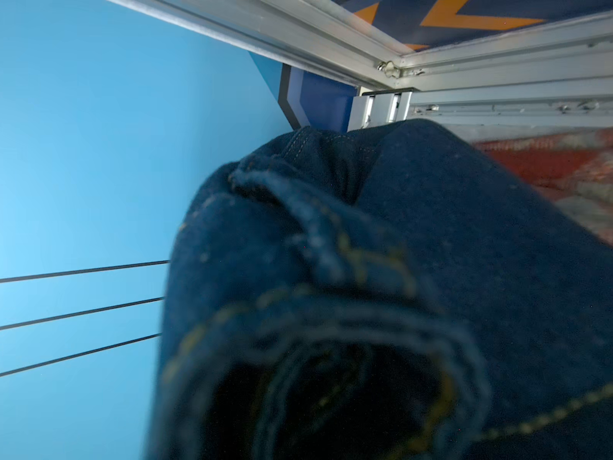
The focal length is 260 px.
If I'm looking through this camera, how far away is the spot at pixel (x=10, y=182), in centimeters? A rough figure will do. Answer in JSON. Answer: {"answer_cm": 14}
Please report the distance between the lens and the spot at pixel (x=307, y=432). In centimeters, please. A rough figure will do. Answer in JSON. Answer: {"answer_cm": 6}
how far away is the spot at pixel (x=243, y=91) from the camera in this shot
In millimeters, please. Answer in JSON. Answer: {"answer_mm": 221}
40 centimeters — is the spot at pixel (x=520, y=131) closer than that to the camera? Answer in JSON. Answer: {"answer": true}
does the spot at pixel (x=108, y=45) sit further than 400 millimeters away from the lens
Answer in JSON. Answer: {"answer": false}
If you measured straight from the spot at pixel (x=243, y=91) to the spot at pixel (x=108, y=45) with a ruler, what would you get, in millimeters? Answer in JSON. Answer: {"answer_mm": 101}
